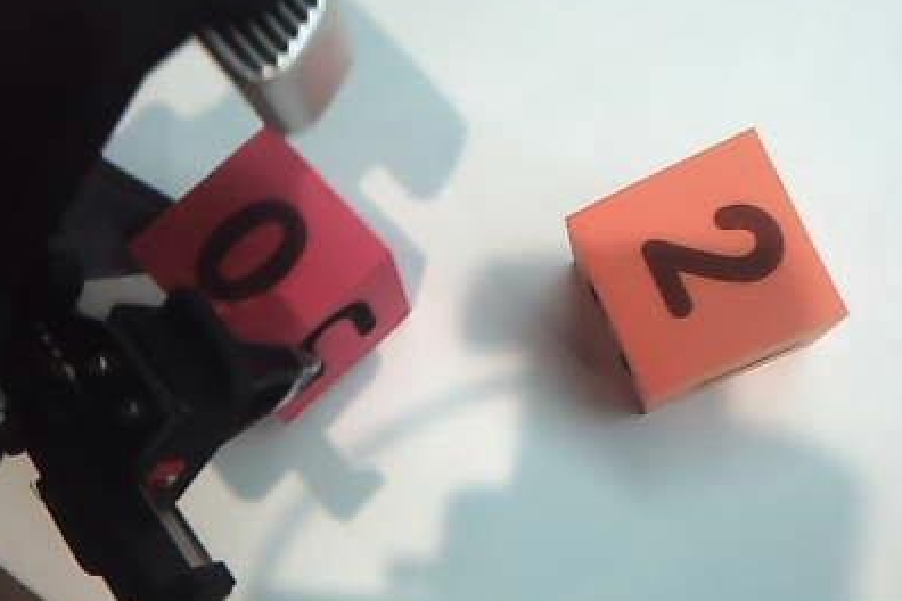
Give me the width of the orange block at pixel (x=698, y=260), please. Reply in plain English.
The orange block at pixel (x=698, y=260) is roughly 2.0 in across.
